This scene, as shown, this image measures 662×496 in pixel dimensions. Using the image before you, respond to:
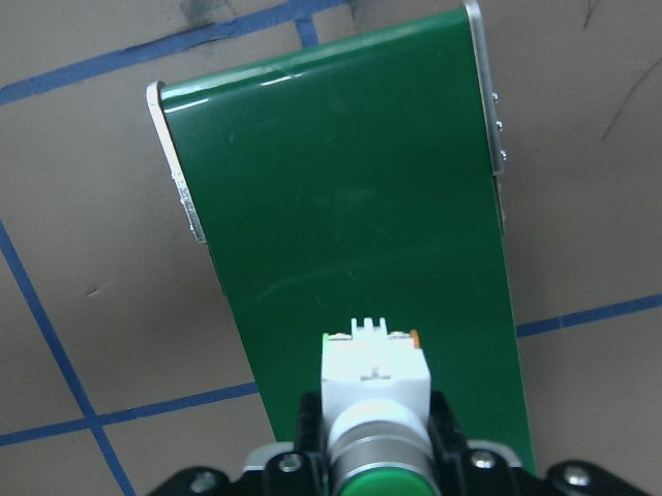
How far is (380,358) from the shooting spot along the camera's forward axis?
15.3 centimetres

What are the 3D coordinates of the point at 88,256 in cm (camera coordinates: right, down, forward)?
(-17.2, 0.8, 33.1)

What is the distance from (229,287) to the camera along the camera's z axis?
258mm

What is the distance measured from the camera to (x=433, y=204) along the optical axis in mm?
241

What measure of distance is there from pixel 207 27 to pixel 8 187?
172mm

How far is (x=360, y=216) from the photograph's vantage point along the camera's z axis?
0.802ft

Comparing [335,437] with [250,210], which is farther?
[250,210]

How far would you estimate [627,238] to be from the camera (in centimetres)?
31.8

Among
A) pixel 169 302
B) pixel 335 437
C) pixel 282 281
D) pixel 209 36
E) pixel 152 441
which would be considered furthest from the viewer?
pixel 152 441

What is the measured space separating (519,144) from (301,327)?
0.582 feet

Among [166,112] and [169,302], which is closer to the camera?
[166,112]

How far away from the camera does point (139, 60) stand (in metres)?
0.29

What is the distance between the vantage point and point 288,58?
0.23 metres

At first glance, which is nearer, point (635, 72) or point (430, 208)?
point (430, 208)

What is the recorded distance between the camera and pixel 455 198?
0.24 m

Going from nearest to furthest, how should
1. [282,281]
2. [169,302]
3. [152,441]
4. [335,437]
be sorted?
1. [335,437]
2. [282,281]
3. [169,302]
4. [152,441]

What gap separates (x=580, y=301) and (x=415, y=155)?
0.602 feet

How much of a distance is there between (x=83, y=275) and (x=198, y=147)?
0.16 m

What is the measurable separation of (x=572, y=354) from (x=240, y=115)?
28.3 cm

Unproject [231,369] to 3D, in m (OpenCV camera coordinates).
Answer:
(-0.078, 0.092, 0.355)

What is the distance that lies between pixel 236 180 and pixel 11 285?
0.706 feet

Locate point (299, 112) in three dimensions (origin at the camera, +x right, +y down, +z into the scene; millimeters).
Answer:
(-18, -64, 230)

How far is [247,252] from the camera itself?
252mm
